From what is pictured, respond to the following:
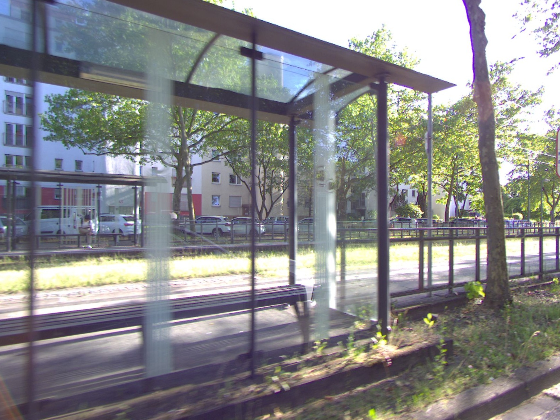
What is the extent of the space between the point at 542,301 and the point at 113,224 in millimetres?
20912

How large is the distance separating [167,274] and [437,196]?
2853 inches

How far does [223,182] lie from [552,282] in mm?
39723

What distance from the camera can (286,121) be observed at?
14.4 feet

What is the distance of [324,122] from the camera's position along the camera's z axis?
2805mm

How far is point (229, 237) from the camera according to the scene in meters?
15.1

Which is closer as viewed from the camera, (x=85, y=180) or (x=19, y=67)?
(x=19, y=67)

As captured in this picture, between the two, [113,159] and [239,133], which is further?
[113,159]

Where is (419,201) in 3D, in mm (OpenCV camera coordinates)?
(26286, -1615, 66874)

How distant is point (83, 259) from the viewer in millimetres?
9736

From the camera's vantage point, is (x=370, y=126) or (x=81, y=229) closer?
(x=370, y=126)

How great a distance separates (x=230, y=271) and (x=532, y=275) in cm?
632

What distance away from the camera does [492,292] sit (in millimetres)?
4827

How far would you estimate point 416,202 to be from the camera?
6705 centimetres

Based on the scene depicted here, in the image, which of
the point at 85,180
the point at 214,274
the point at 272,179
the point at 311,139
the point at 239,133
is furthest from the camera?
the point at 272,179

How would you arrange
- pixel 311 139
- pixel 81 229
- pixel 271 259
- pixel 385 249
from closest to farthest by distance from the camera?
pixel 311 139
pixel 385 249
pixel 271 259
pixel 81 229

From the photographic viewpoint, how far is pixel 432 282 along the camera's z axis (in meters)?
5.76

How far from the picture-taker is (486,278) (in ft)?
16.1

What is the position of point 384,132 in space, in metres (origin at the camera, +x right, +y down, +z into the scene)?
(0.95, -0.68, 3.21)

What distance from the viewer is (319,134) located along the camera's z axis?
282cm

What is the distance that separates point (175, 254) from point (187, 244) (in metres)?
2.21

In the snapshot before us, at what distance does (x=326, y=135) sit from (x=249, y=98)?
88 cm

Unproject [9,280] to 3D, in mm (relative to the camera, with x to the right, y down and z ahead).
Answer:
(-5406, 1346, 6592)
